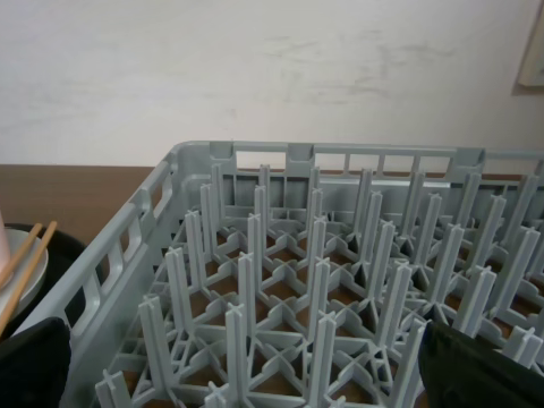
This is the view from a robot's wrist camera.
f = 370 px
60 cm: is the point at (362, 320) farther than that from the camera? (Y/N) N
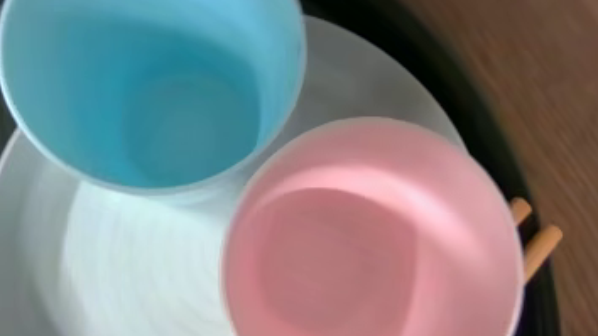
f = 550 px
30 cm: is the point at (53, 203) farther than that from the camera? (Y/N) N
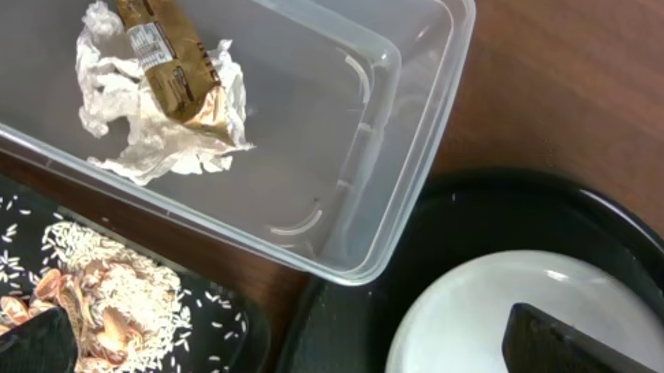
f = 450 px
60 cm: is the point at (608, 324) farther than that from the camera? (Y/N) N
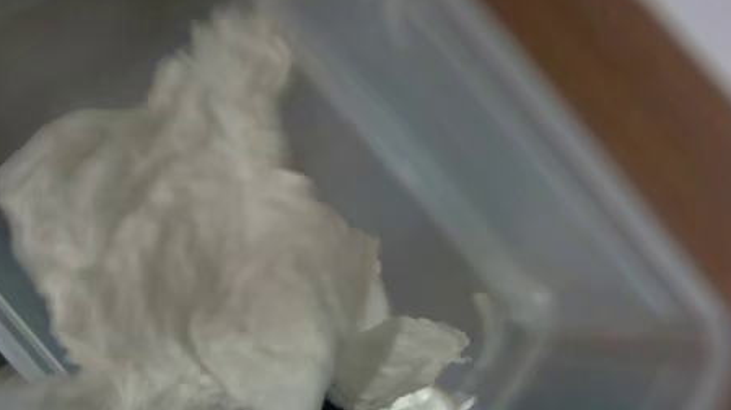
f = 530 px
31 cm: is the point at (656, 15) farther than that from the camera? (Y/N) Y
